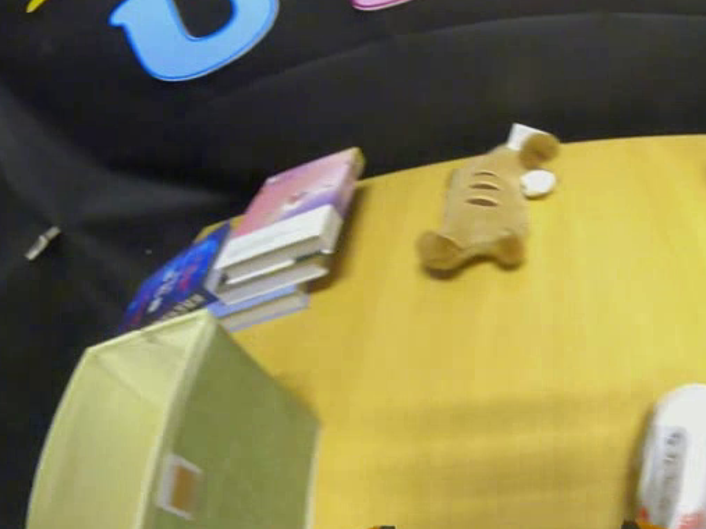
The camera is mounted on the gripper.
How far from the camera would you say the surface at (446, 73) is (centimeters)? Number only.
68.7
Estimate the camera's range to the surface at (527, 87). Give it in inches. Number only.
26.1
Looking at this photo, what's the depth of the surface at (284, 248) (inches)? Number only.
20.5
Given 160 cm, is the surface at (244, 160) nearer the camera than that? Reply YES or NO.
YES
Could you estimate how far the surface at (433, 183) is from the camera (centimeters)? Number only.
69.1
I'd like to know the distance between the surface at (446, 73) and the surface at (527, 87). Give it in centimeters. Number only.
13.2
